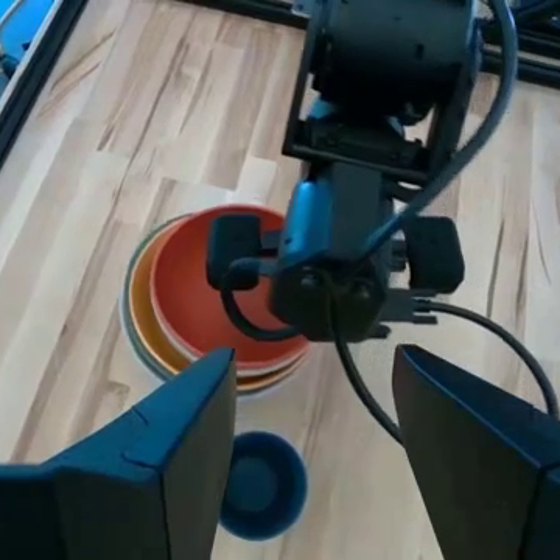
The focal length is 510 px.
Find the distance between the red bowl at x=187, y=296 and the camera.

0.412 metres

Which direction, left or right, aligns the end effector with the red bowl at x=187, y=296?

left

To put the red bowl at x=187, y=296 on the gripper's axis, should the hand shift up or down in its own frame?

down

